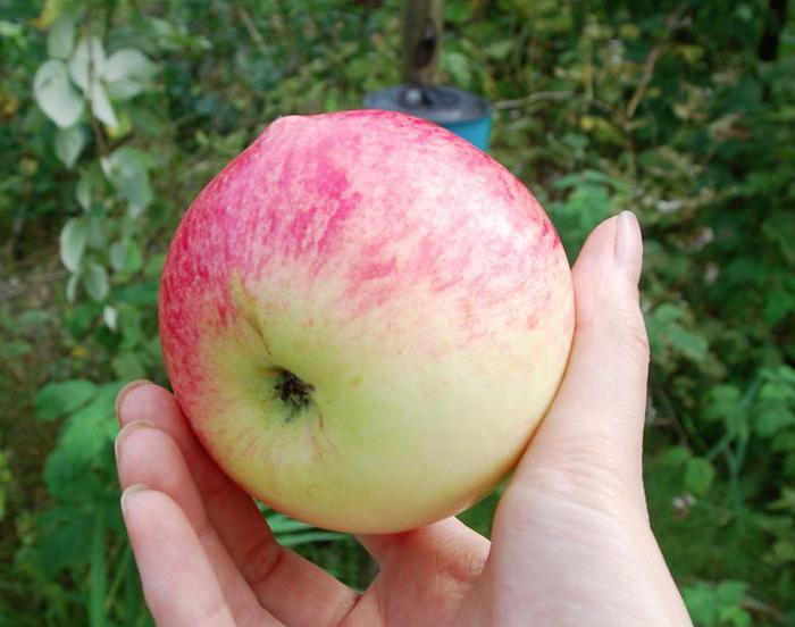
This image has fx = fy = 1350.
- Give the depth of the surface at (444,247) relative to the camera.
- 29.4 cm
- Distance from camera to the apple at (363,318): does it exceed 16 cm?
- yep
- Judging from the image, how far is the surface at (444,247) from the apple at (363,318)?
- 2.4 cm
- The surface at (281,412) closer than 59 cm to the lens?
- yep
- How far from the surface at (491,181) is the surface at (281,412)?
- 7.1 cm
